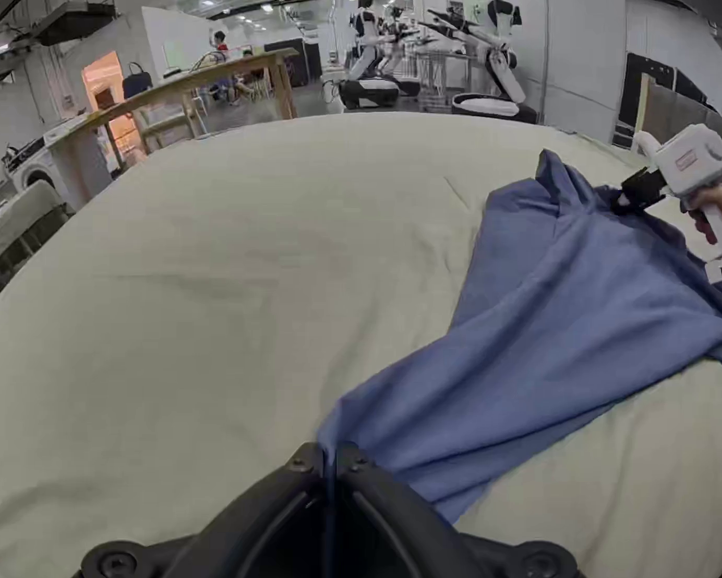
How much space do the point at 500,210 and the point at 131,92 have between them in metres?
2.47

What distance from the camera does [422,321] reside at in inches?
8.19

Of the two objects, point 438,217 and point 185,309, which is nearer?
point 185,309

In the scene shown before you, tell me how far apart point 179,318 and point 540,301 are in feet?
1.00

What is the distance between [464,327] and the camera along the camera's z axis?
0.20 m

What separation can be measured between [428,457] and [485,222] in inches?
9.76

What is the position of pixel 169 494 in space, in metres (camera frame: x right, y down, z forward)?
(-0.106, 0.116, 0.115)

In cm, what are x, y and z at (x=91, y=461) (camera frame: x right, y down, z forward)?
(-18.3, 11.7, 12.0)

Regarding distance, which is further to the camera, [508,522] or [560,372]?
[560,372]

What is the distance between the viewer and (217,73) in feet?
3.93

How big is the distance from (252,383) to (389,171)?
36.6 centimetres

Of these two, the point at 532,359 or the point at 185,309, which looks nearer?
the point at 532,359

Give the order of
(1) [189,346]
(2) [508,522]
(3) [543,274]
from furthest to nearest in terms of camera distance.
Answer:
(3) [543,274] → (1) [189,346] → (2) [508,522]

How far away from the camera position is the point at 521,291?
221mm

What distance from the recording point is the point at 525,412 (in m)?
0.16

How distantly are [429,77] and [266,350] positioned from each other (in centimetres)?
461.7

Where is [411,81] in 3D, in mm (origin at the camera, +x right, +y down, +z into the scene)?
(827, -3101, 3744)

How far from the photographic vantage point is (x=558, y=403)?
0.533 feet

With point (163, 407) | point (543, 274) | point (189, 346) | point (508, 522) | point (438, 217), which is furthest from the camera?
point (438, 217)

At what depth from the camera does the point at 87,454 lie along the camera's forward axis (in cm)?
12.3

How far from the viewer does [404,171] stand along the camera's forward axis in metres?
0.43

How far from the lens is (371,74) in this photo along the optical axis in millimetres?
3134

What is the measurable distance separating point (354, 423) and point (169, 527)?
12.4cm
